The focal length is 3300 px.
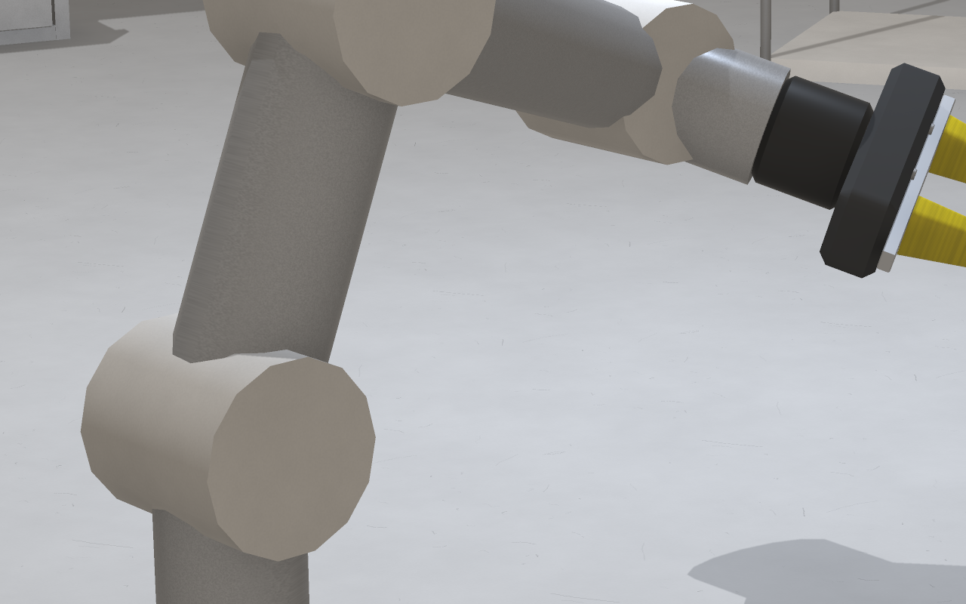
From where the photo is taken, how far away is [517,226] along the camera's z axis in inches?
84.09

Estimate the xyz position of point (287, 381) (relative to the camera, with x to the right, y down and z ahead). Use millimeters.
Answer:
(-66, 27, 1107)

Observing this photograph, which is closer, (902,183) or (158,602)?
(158,602)

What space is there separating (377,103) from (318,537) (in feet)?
0.49

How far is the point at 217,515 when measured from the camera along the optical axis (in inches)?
43.26

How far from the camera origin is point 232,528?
1.10m

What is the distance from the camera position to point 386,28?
110.5cm

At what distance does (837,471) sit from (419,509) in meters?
0.21

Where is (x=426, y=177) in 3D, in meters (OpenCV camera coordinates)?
(-0.039, -0.086, 2.275)

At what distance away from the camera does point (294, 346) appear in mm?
1121

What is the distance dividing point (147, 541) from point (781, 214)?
727 millimetres

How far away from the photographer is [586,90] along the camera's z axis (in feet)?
4.41

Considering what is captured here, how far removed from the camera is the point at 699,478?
64.00 inches

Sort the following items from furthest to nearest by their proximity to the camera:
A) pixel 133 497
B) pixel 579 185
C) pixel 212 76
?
pixel 212 76
pixel 579 185
pixel 133 497

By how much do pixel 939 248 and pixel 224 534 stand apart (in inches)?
17.11

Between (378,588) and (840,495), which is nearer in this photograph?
(378,588)

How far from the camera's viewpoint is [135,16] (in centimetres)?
290.7

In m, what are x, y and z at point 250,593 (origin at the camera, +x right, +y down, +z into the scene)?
(-0.080, 0.100, 1.132)

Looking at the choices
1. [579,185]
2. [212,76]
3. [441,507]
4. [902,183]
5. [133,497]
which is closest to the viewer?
[133,497]

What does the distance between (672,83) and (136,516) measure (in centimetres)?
35.1

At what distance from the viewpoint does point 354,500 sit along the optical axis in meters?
1.14

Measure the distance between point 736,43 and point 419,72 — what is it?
1646 mm
